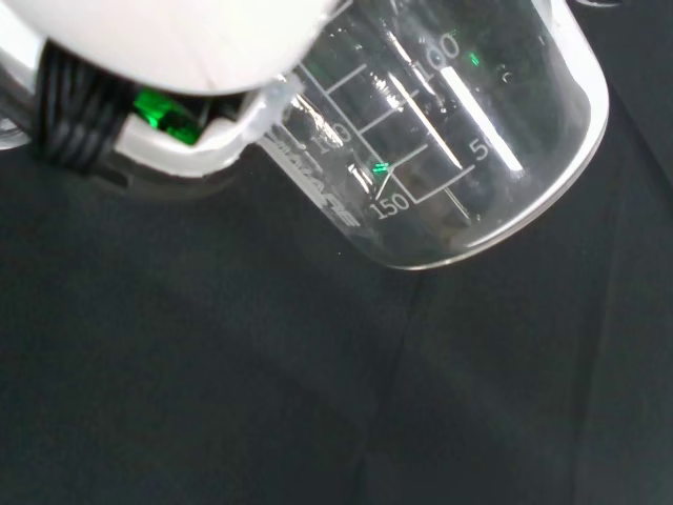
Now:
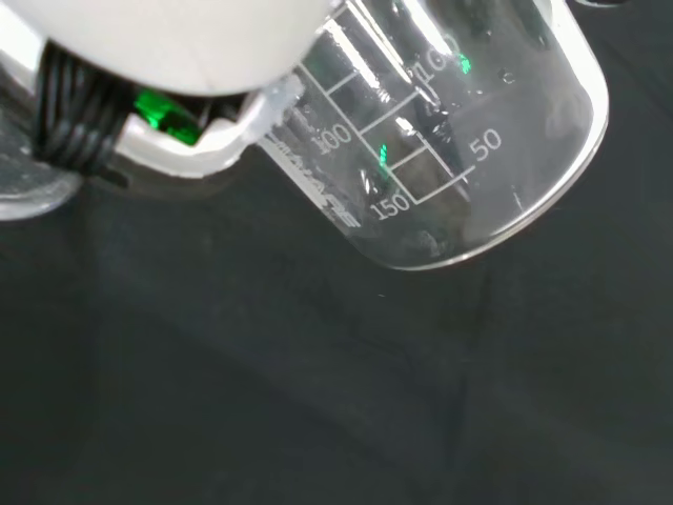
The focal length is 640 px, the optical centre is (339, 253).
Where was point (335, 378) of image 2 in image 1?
[288, 327]
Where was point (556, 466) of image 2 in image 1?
[466, 414]
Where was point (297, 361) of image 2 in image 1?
[254, 309]
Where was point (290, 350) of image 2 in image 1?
[249, 298]
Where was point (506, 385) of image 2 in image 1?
[435, 340]
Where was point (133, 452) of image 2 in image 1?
[92, 392]
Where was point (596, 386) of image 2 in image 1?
[508, 344]
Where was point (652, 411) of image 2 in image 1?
[550, 369]
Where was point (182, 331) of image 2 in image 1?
[147, 273]
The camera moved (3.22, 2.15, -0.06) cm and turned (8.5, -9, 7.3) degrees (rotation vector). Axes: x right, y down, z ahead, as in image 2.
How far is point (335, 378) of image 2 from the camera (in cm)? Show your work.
In image 1: (288, 327)
Lens distortion: small
Corrected for the turn = (288, 327) rotated by (-8.5, 9, -7.3) degrees = (405, 425)
Shift in x = 405 - 335 = 70 px
Pixels from centre = 405 - 339 = 66 px
Depth = (focal length * move right - pixels from centre * move ahead) / shift = (640 * 3.22 - 66 * (-0.06)) / 70 = (2060.8 - (-3.96)) / 70 = 2064.76 / 70 = 29.5 cm
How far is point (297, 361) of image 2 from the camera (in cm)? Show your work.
In image 1: (254, 309)
Lens distortion: small
Corrected for the turn = (254, 309) rotated by (-8.5, 9, -7.3) degrees = (368, 410)
Shift in x = 368 - 297 = 71 px
Pixels from centre = 368 - 339 = 29 px
Depth = (focal length * move right - pixels from centre * move ahead) / shift = (640 * 3.22 - 29 * (-0.06)) / 71 = (2060.8 - (-1.74)) / 71 = 2062.54 / 71 = 29.0 cm
